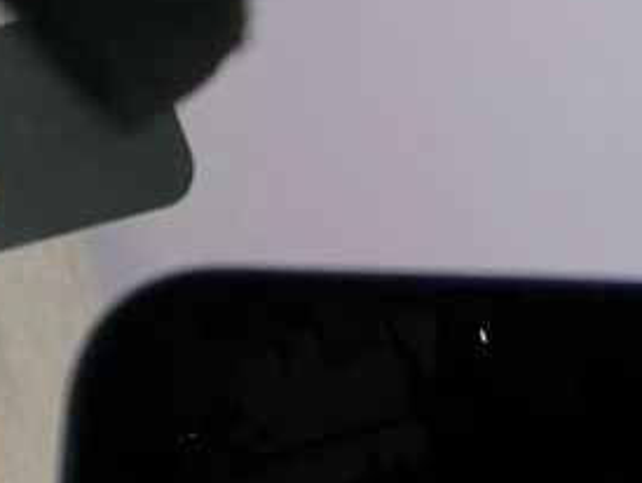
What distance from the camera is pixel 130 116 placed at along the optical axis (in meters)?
0.103

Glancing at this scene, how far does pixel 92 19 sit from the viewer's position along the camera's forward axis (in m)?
0.095

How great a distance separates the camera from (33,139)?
1.164ft

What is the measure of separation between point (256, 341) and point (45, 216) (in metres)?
0.263

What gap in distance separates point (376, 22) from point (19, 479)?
0.343 meters

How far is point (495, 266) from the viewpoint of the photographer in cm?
68.3

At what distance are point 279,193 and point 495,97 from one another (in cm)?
13.6

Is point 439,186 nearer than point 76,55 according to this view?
No

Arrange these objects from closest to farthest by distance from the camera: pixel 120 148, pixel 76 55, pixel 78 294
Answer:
1. pixel 76 55
2. pixel 120 148
3. pixel 78 294

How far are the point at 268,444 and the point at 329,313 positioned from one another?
12 millimetres

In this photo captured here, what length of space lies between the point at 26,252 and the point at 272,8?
0.211 meters

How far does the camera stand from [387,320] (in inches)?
3.81

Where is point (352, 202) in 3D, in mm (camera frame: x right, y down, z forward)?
(18, -22, 690)

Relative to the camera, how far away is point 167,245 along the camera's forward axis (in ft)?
2.294

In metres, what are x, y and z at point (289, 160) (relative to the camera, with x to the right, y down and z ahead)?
(-0.018, -0.047, 0.694)

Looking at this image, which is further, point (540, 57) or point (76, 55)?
point (540, 57)

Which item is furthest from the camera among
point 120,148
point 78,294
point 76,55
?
point 78,294

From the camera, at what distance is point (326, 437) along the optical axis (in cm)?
9.5

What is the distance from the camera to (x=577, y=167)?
2.227 ft

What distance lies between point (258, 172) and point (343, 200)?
5.2 centimetres

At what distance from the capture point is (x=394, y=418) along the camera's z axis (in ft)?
0.309

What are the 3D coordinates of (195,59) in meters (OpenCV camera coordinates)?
(-0.011, -0.016, 0.107)

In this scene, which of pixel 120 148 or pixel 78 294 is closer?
pixel 120 148
